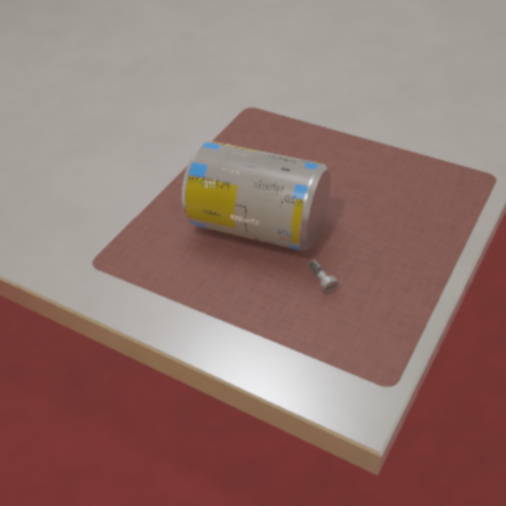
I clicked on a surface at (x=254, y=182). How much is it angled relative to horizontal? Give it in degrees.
33°
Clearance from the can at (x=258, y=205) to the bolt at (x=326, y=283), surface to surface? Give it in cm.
1 centimetre
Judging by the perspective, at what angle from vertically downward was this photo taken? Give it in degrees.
46°
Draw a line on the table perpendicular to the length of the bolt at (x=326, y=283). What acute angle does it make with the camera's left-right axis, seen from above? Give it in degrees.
23°
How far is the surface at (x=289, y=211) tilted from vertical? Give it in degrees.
31°
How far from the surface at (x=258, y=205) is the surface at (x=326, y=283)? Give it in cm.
8 centimetres
